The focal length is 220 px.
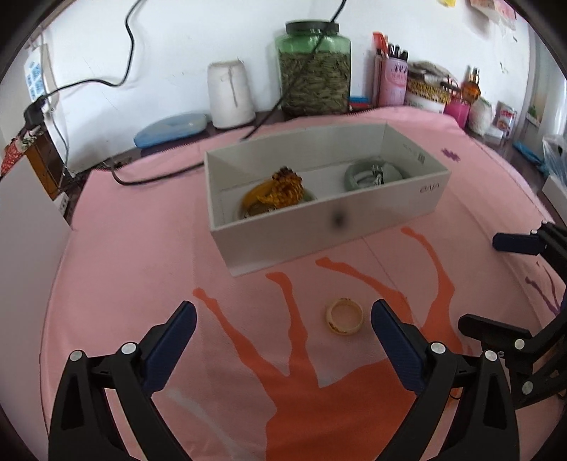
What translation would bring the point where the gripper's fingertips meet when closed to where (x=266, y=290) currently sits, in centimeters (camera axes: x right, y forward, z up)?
(-1.1, 0.2, 0.4)

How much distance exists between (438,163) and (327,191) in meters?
0.105

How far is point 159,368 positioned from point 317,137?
0.666ft

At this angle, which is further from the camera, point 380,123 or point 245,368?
point 380,123

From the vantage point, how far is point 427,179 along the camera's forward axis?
12.9 centimetres

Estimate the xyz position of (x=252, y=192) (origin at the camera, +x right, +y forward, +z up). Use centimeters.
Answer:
(-2.4, 16.1, 3.7)

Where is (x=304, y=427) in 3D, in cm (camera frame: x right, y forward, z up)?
(1.0, 8.0, -9.3)

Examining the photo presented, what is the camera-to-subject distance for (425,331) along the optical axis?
0.105 meters

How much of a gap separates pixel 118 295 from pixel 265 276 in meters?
0.122

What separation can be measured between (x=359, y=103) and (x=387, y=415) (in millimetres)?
474

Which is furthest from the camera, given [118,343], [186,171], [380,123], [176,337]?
[186,171]

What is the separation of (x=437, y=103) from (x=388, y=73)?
0.114 meters

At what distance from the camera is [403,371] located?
0.068 metres

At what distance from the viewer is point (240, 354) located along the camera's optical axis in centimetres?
10.8

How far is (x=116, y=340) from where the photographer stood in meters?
0.109

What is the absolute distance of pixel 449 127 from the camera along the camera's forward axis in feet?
0.923

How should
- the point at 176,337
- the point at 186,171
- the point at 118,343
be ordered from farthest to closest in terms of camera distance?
the point at 186,171 → the point at 118,343 → the point at 176,337

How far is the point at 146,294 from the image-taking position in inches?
5.26

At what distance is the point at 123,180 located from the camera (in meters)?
0.241

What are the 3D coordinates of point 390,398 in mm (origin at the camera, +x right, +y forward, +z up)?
(57, 83, -84)

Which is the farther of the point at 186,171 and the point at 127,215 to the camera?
the point at 186,171

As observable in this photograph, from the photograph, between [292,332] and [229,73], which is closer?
[292,332]

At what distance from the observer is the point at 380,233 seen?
0.155m

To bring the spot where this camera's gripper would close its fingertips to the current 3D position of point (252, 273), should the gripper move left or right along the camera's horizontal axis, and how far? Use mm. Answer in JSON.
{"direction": "left", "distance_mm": 21}

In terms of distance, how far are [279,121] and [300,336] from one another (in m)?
0.321

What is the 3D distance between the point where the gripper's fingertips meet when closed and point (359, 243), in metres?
0.067

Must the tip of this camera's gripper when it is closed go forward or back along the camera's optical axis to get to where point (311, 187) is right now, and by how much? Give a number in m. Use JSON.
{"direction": "forward", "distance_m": 0.059}
